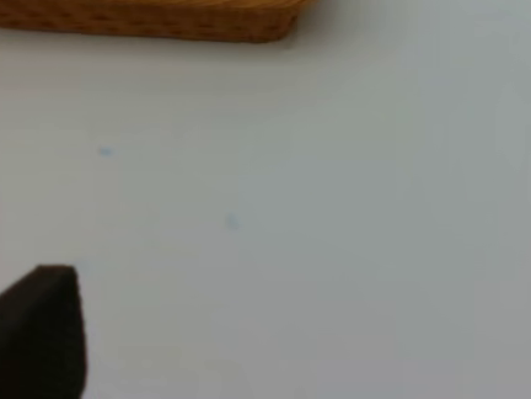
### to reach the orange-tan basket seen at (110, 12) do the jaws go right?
nope

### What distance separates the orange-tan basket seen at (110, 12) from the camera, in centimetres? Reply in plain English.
Estimated at 52.7 cm.

